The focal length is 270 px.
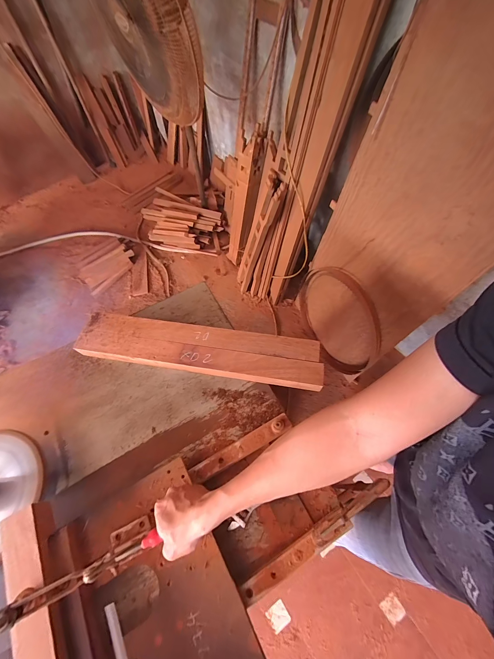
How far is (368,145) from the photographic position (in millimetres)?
893

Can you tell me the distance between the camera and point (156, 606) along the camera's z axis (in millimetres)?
432

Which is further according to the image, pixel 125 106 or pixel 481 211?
pixel 125 106

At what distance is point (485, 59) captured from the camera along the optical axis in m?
0.590

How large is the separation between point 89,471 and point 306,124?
1.279m

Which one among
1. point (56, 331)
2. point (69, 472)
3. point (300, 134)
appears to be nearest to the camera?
point (69, 472)

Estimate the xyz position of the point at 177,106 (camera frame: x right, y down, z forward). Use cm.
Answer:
(-33.4, -106.2, 126.7)

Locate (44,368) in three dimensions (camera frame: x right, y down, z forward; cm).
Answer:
(-52.8, 10.2, 69.1)

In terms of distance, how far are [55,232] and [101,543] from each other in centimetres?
222.4

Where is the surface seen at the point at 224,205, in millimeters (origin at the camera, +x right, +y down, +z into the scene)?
(-152, -846, 1820)

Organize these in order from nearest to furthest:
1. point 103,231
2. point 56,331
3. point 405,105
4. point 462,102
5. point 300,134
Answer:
point 462,102 → point 405,105 → point 300,134 → point 56,331 → point 103,231

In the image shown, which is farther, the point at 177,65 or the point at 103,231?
the point at 103,231

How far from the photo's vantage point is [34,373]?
0.687 meters

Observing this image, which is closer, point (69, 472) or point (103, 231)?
point (69, 472)

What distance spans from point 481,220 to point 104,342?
1.021m

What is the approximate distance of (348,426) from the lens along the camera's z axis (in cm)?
31.0

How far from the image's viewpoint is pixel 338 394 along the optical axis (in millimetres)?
1411

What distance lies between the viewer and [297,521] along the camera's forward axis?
1.699ft

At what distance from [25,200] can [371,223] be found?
8.458 ft

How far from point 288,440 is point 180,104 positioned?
1.523m

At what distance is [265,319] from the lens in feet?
5.393

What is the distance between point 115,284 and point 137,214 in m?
0.597

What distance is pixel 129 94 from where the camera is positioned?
203.9 cm
